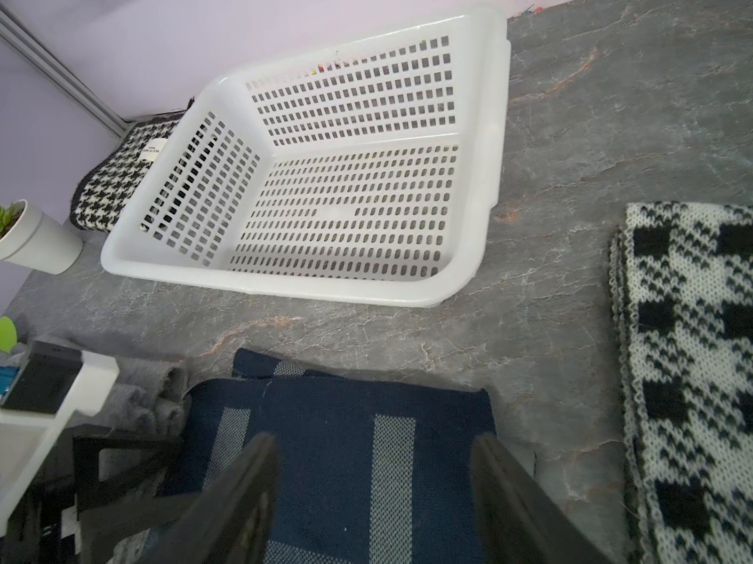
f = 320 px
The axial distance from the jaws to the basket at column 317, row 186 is 324 millimeters.
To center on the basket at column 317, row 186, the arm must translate left.
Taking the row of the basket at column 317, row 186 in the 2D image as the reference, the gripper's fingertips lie below it.
